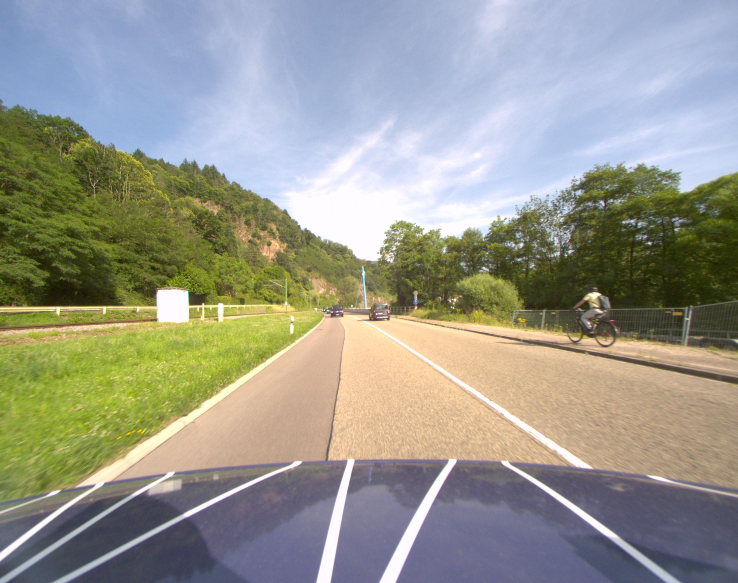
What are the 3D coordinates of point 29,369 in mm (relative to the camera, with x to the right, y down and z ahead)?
(-6878, 1582, 5594)

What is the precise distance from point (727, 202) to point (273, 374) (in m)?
25.0

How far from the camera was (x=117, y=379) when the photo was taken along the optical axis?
589 centimetres

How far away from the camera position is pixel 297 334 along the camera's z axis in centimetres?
1614

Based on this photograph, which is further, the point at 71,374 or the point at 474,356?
the point at 474,356

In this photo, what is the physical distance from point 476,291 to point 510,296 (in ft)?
8.85

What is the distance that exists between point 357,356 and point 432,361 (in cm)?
262

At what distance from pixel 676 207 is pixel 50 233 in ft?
142

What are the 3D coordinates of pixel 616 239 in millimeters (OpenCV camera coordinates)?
(18234, -3783, 23680)

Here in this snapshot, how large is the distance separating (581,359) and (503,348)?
242 centimetres

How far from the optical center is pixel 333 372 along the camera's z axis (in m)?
7.54

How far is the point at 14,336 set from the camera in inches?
458

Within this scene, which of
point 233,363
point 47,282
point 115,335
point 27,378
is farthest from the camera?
point 47,282

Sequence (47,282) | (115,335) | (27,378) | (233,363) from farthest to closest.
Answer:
(47,282) > (115,335) > (233,363) > (27,378)

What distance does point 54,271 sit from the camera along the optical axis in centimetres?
2302

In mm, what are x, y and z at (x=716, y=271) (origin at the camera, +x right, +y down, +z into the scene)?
(24846, -1335, 23265)

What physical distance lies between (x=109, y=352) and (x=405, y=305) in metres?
46.5

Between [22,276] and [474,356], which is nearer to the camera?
[474,356]

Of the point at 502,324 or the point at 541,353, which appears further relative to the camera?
the point at 502,324

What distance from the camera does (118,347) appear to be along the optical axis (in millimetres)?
9245

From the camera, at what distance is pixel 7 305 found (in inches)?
783

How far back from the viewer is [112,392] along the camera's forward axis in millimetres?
5093

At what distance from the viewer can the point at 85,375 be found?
19.3 feet
